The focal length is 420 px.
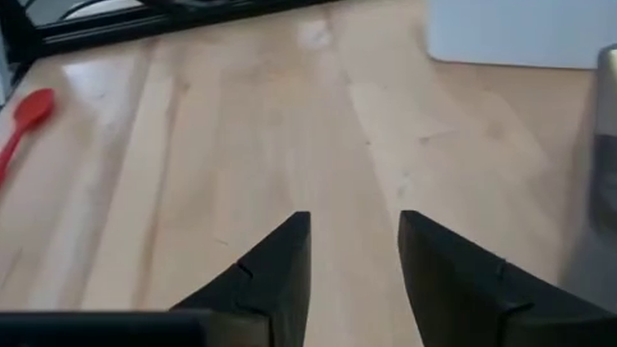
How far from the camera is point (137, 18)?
23.10 inches

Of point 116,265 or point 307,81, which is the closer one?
point 116,265

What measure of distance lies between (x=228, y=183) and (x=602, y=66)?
295 mm

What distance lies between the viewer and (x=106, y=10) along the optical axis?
2.005 ft

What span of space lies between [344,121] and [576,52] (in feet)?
0.748

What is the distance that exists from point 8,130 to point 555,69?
1.920 feet

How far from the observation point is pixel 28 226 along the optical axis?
35.8 cm

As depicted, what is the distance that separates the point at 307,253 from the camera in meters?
0.089

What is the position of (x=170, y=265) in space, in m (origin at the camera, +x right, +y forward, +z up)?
(-0.102, 0.308, -0.068)

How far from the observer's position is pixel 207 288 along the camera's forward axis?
66 millimetres

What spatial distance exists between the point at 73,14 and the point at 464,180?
63.5 centimetres

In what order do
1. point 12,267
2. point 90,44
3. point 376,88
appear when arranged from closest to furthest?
point 12,267 → point 376,88 → point 90,44

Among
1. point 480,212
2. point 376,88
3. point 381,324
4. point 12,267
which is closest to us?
point 381,324

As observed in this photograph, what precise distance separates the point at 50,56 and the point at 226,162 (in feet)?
1.264

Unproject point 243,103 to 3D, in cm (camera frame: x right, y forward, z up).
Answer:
(-6.8, 43.3, 7.3)

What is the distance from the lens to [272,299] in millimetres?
63

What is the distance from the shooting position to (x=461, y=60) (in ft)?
1.385

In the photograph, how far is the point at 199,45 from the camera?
1.756 ft

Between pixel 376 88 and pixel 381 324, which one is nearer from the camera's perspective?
pixel 381 324

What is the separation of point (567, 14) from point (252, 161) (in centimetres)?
30.8

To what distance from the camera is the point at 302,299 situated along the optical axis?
0.086 m

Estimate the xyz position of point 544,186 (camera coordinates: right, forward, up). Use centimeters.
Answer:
(17.6, 30.6, -1.0)
